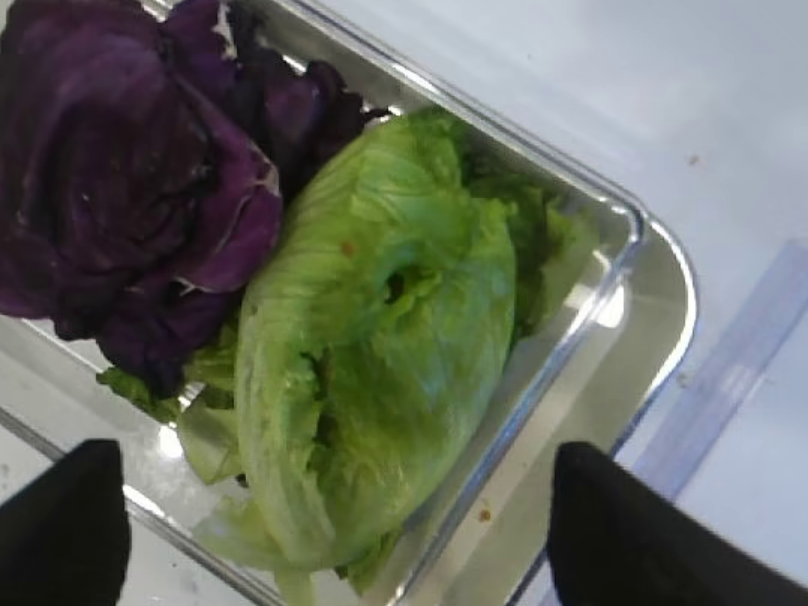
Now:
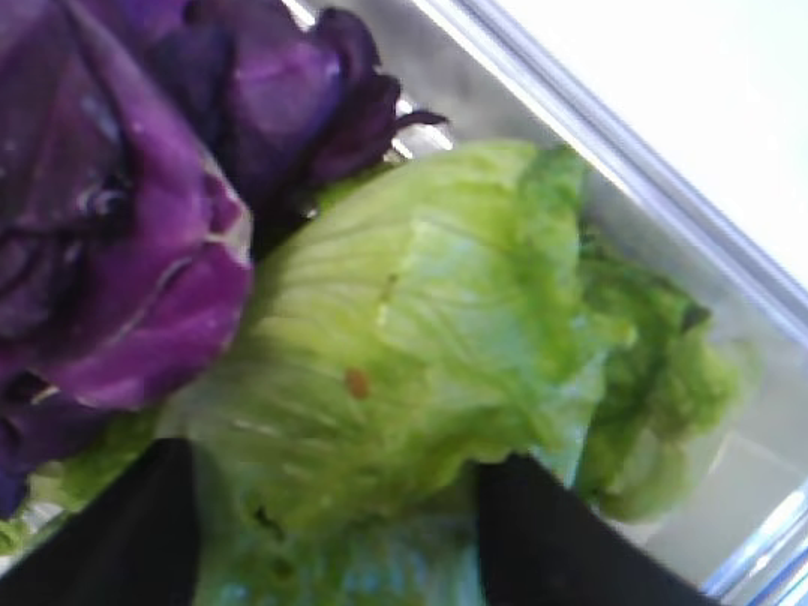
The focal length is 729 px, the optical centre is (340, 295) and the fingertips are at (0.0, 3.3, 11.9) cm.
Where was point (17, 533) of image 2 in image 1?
[176, 408]
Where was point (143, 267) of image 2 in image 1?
[227, 205]
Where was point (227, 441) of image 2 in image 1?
[281, 308]
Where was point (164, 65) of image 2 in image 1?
[226, 103]
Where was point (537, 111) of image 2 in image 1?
[436, 101]
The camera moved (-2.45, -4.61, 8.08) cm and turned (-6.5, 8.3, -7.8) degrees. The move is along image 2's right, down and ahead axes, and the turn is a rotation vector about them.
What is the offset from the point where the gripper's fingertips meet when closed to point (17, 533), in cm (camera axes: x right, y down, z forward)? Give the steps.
In image 1: (176, 408)
Lens distortion: small
Corrected for the turn = (176, 408) rotated by (6.5, -8.3, 7.8) degrees = (54, 296)
Shift in y = 296 - 533 = -237 px
Pixels from centre = 296 - 295 = 1 px
Depth = (focal length * move down - pixels from centre * move ahead) / shift = (729 * (-4.61) - 1 * 8.08) / (-237) = (-3360.69 - 8.08) / (-237) = -3368.77 / (-237) = 14.2 cm
Right of the camera = (x - centre x) * depth / focal length = (17 - 340) * 14.2 / 729 = -6.3 cm
Down from the camera = (y - centre y) * depth / focal length = (533 - 295) * 14.2 / 729 = 4.6 cm
Offset = (right, down, depth) - fingertips = (-6.3, 4.6, 14.2) - (0.0, 3.3, 11.9) = (-6.3, 1.3, 2.3) cm
Between the fingers? no
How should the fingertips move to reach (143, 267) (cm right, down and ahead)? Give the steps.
In image 1: (227, 205)
Lens distortion: small
Corrected for the turn = (227, 205) rotated by (6.5, -8.3, 7.8) degrees = (132, 92)
Shift in y = 92 - 267 = -175 px
Pixels from centre = 92 - 295 = -203 px
Depth = (focal length * move down - pixels from centre * move ahead) / shift = (729 * (-4.61) - (-203) * 8.08) / (-175) = (-3360.69 - (-1640.24)) / (-175) = -1720.45 / (-175) = 9.8 cm
Right of the camera = (x - centre x) * depth / focal length = (143 - 340) * 9.8 / 729 = -2.6 cm
Down from the camera = (y - centre y) * depth / focal length = (267 - 295) * 9.8 / 729 = -0.4 cm
Offset = (right, down, depth) - fingertips = (-2.6, -0.4, 9.8) - (0.0, 3.3, 11.9) = (-2.6, -3.7, -2.1) cm
Between the fingers? no
